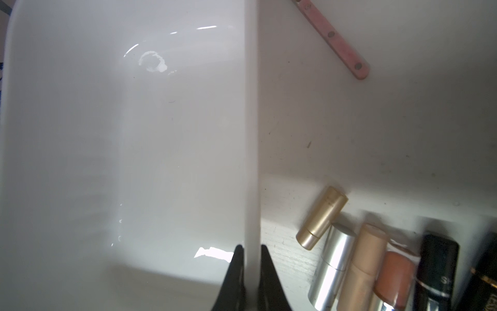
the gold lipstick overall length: 65mm
